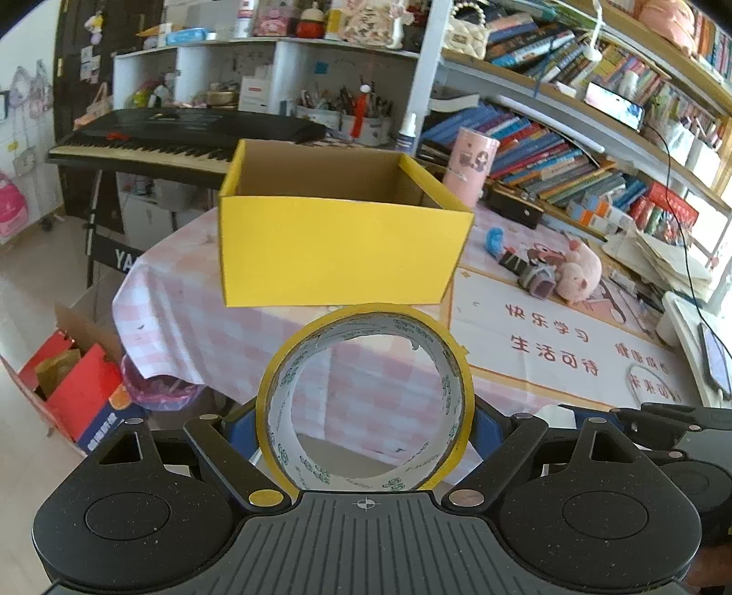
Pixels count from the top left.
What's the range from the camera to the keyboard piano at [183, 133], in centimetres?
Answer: 69.6cm, roughly.
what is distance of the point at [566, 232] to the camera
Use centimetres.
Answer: 73.8cm.
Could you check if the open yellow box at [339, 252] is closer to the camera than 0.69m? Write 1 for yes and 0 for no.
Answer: 1
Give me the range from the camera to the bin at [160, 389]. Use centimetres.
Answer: Somewhere near 68.2cm.
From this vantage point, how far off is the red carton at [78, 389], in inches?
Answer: It's about 25.2in away.
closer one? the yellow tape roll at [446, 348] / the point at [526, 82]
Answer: Closer: the yellow tape roll at [446, 348]
